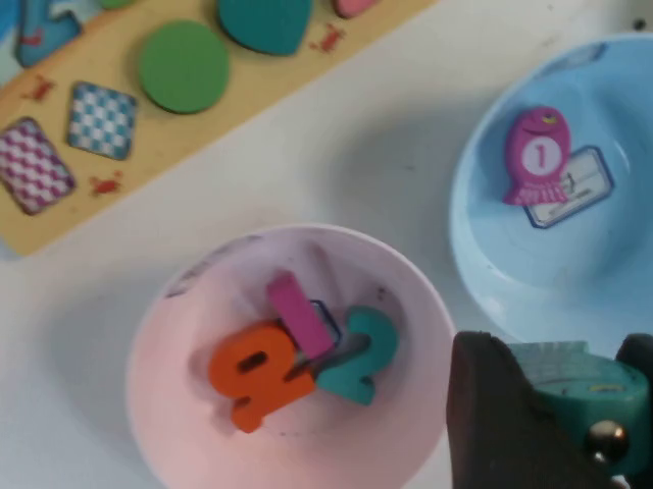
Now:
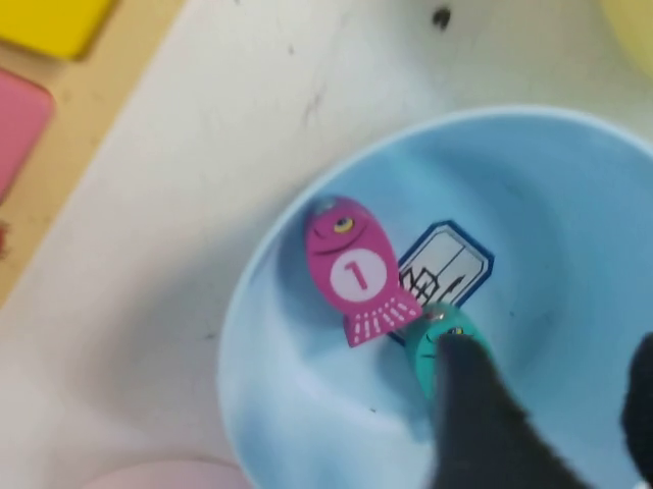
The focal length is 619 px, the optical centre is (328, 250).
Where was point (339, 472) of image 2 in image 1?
[475, 282]
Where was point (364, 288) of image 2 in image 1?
[540, 166]
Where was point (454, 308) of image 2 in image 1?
[576, 211]
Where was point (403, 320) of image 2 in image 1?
[554, 200]
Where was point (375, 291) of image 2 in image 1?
[546, 172]
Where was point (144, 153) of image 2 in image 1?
[437, 32]
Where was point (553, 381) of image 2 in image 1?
[625, 284]
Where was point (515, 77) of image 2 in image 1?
out of view
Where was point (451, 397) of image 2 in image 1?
on the gripper
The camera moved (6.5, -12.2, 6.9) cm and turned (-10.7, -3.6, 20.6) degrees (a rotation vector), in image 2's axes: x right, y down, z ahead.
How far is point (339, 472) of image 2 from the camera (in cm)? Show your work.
Same point in image 1: (475, 282)
Lens distortion: small
Corrected for the turn = (475, 282) rotated by (10.7, 3.6, -20.6) degrees = (500, 105)
Disparity in y = 105 − 472 = -367 px
Pixels from centre = 105 − 250 = -145 px
Depth = (focal length × move down − pixels from centre × move ahead) ÷ disparity = (619 × (-12.2) − (-145) × 6.9) ÷ (-367) = (-7551.8 − (-1000.5)) ÷ (-367) = -6551.3 ÷ (-367) = 17.9 cm
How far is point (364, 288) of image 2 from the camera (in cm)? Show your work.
Same point in image 1: (540, 166)
Lens distortion: small
Corrected for the turn = (540, 166) rotated by (10.7, 3.6, -20.6) degrees = (528, -41)
Disparity in y = -41 − 288 = -329 px
Pixels from centre = -41 − 250 = -291 px
Depth = (focal length × move down − pixels from centre × move ahead) ÷ disparity = (619 × (-12.2) − (-291) × 6.9) ÷ (-329) = (-7551.8 − (-2007.9)) ÷ (-329) = -5543.9 ÷ (-329) = 16.9 cm
